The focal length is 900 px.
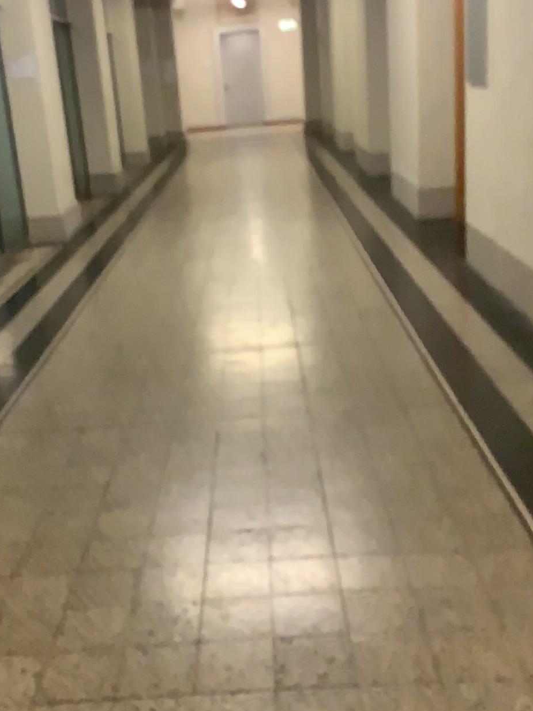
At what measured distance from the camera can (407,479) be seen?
10.7ft

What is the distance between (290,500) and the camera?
318cm

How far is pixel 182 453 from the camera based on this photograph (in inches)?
143

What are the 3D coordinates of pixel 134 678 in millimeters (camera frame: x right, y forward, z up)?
(-335, 2314, -818)

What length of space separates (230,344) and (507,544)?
92.9 inches

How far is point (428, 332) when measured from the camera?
4857 mm

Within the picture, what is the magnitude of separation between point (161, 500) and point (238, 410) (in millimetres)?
862

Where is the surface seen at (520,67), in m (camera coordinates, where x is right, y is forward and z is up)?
(1.37, 4.90, 1.56)

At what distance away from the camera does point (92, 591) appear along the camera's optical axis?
8.88ft

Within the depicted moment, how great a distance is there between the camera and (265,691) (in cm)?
224

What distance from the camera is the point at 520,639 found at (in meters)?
2.37

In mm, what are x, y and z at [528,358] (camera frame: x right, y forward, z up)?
(1249, 4384, -10)

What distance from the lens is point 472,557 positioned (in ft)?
9.04

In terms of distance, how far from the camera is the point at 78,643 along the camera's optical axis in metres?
2.46
